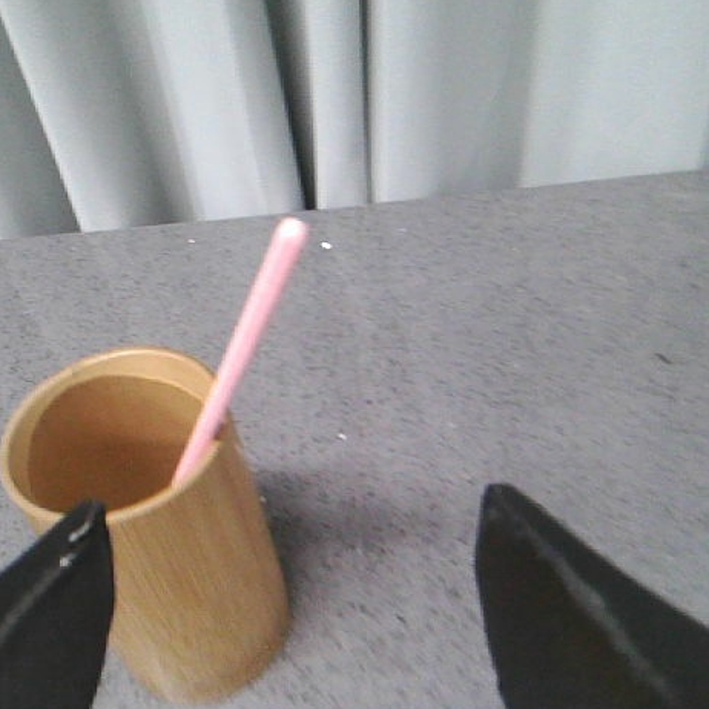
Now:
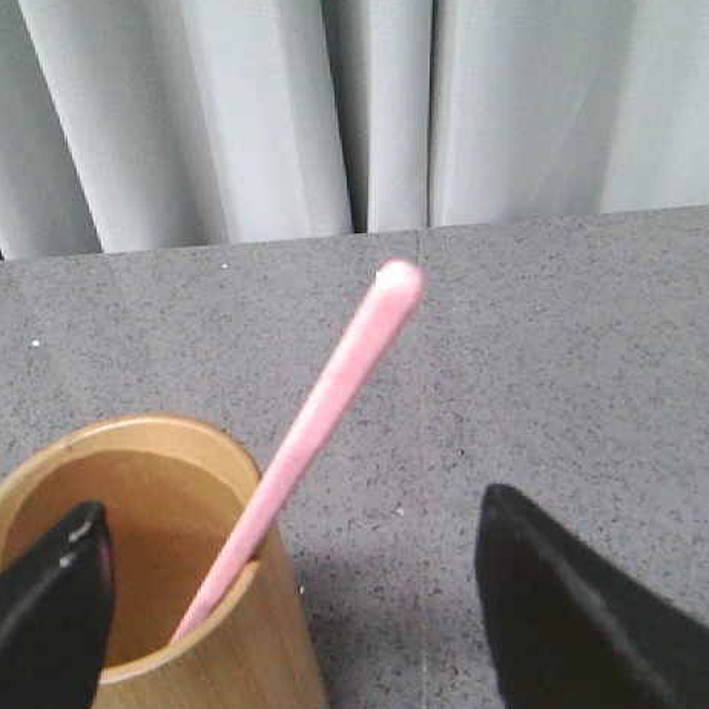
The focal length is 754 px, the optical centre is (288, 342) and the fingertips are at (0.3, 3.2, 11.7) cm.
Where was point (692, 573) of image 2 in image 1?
[568, 471]
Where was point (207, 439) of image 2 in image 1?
[182, 365]
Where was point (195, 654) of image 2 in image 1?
[178, 503]
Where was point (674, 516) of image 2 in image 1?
[559, 431]
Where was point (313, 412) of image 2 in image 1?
[248, 322]
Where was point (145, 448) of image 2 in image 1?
[132, 374]
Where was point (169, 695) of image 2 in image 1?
[160, 534]
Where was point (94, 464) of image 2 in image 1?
[93, 387]
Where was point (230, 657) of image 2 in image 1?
[204, 511]
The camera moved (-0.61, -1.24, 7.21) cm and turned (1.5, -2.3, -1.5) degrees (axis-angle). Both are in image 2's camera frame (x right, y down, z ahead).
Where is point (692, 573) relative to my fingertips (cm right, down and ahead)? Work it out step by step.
Match in image 1: (568, 471)
Lens distortion: small
Without the rotation = (568, 471) rotated by (-1.5, 2.3, 1.5) degrees = (601, 501)
Shift in x = 601 - 692 = -91 px
Pixels from centre = 601 - 288 = 313 px
Depth = (focal length × move right - pixels from centre × move ahead) / shift = (754 × (-0.61) - 313 × 7.21) / (-91) = (-459.94 - 2256.73) / (-91) = -2716.67 / (-91) = 29.9 cm
Right of the camera ≈ 15.9 cm
Down from the camera ≈ 9.0 cm
From the fingertips = (right, down, depth) - fingertips = (15.9, 9.0, 29.9) - (0.3, 3.2, 11.7) = (15.6, 5.8, 18.2) cm
Between the fingers? no
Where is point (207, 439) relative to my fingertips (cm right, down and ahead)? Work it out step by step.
Match in image 1: (182, 365)
Lens distortion: small
Without the rotation = (182, 365) rotated by (-1.5, 2.3, 1.5) degrees = (212, 382)
Shift in y = 382 - 439 = -57 px
Pixels from centre = 382 - 342 = 40 px
Depth = (focal length × move down - pixels from centre × move ahead) / shift = (754 × (-1.24) - 40 × 7.21) / (-57) = (-934.96 - 288.4) / (-57) = -1223.36 / (-57) = 21.5 cm
Right of the camera = (x - centre x) × depth / focal length = (207 - 288) × 21.5 / 754 = -2.3 cm
Down from the camera = (y - centre y) × depth / focal length = (439 - 342) × 21.5 / 754 = 2.8 cm
From the fingertips = (right, down, depth) - fingertips = (-2.3, 2.8, 21.5) - (0.3, 3.2, 11.7) = (-2.6, -0.4, 9.8) cm
Between the fingers? no
